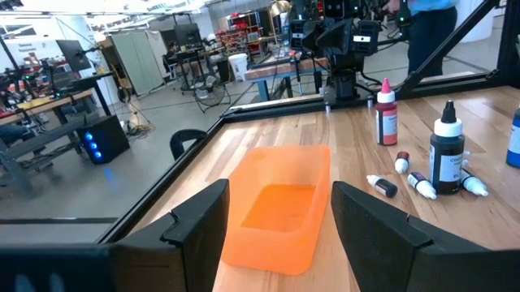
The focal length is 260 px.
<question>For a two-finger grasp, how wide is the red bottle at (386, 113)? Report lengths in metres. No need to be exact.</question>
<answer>0.03m</answer>
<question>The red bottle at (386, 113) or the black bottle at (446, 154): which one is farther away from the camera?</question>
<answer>The red bottle</answer>
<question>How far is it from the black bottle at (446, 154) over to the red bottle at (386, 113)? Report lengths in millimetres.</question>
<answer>161mm</answer>
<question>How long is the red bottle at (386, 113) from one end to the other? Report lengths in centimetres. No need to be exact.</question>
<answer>12cm</answer>
